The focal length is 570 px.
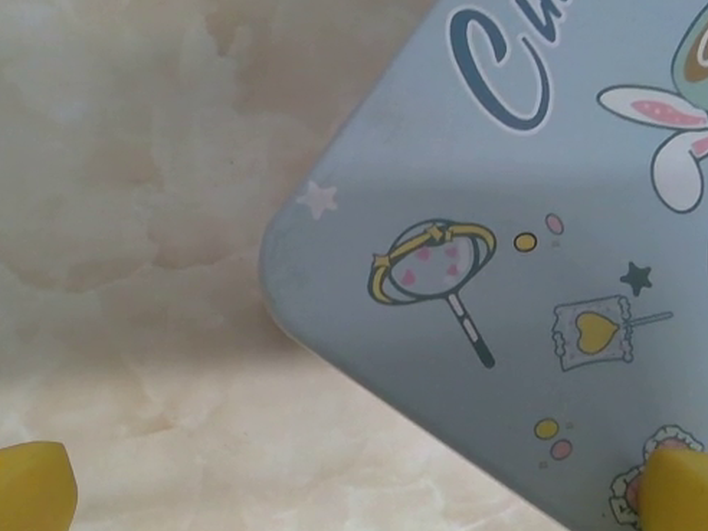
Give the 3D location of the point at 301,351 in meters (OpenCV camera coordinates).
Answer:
(-0.015, 0.024, 0.160)

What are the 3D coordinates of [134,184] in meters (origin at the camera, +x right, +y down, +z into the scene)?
(-0.061, -0.022, 0.157)

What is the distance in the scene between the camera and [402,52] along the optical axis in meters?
0.093

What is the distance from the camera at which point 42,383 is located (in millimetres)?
147

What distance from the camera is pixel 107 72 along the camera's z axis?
159 mm

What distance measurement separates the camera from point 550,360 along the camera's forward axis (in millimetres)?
92

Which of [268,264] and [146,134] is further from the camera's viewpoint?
[146,134]

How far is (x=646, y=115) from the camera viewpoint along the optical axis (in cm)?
10.0

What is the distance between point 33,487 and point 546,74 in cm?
10.5

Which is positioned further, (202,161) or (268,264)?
(202,161)

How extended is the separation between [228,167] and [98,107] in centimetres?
3.9

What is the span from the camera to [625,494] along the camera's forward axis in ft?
0.303

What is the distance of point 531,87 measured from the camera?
96 millimetres

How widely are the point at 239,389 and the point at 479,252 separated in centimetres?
9.0

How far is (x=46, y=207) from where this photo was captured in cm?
15.2

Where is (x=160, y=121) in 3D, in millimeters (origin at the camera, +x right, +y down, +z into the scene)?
(-55, -41, 160)

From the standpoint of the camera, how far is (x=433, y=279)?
90mm

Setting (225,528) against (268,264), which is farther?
(225,528)

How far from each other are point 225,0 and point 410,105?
0.340ft

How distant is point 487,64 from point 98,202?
0.111 meters

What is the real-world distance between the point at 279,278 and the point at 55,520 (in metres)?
0.054
